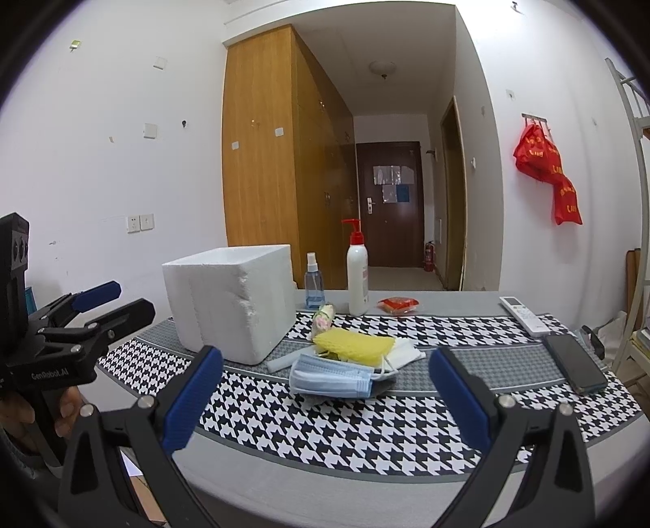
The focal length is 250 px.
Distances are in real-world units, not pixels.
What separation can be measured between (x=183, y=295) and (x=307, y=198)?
1.51 m

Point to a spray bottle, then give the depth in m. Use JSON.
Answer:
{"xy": [313, 286], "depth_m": 0.559}

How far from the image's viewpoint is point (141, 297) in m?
1.05

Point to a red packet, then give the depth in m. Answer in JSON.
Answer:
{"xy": [398, 305], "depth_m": 0.502}

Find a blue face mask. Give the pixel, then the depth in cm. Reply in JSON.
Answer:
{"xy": [331, 379], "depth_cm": 25.1}

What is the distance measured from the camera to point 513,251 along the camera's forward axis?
1.13m

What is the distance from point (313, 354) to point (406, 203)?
376.4 centimetres

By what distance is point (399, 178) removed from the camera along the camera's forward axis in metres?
3.60

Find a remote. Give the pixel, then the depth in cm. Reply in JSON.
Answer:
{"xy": [521, 314], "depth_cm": 38.5}

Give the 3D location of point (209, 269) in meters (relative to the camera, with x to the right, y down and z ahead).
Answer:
(-0.164, -0.010, 0.326)

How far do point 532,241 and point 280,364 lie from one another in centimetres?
150.4

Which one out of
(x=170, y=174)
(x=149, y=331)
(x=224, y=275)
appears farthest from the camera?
(x=170, y=174)

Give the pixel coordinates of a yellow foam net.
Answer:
(353,345)

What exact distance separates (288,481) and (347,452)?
6.6 centimetres

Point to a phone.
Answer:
(574,367)

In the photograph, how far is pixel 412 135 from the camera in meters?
3.34

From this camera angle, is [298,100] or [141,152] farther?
[298,100]

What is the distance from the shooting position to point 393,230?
384.7 centimetres

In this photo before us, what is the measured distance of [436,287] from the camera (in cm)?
287.3

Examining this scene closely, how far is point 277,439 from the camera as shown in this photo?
0.716ft

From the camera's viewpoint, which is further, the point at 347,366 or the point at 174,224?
the point at 174,224

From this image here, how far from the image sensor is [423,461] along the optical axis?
0.567 feet

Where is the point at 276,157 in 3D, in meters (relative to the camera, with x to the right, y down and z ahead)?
(-0.322, -0.786, 1.496)
